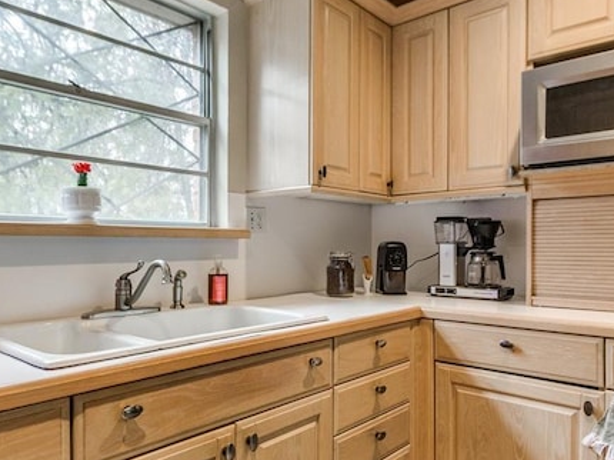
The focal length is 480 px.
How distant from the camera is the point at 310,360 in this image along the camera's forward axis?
1.44 metres

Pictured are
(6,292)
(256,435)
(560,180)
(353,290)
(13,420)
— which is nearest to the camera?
(13,420)

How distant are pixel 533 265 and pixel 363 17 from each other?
131 cm

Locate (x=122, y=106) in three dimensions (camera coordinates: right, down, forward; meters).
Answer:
(-0.67, -0.45, 1.88)

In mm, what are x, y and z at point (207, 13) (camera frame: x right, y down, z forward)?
(-412, -914, 2156)

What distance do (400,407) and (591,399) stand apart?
2.16 feet

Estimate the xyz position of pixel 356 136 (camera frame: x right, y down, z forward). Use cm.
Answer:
(22, -41, 215)

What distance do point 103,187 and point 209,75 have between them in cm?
69

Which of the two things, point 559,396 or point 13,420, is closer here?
point 13,420

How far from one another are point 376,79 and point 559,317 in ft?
4.39

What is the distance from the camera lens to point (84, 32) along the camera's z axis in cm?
181

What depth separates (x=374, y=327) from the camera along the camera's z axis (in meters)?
1.66

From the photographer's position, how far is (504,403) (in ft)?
5.26

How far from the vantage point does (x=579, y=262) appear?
1.82 metres

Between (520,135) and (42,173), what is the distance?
1728 millimetres

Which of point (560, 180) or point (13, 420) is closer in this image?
point (13, 420)

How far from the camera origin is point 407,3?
2.39m

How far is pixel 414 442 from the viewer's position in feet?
5.98

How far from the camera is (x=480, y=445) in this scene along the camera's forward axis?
65.3 inches

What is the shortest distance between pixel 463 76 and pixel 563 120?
533mm

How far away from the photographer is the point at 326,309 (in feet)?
6.00

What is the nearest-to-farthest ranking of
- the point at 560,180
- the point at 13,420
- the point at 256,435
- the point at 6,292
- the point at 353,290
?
the point at 13,420 → the point at 256,435 → the point at 6,292 → the point at 560,180 → the point at 353,290

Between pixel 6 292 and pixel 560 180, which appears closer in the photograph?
pixel 6 292
